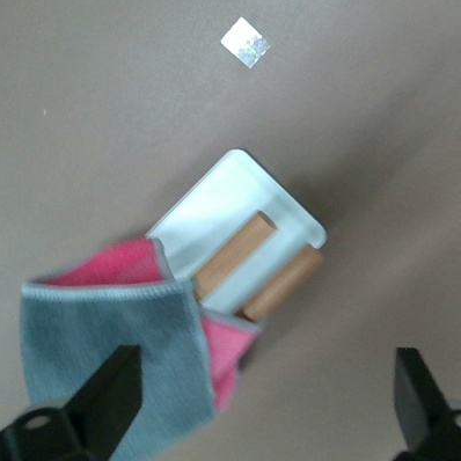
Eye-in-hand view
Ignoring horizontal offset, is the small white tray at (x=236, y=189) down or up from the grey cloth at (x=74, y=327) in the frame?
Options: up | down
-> up
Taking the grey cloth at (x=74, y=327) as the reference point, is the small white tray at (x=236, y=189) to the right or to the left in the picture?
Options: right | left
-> right
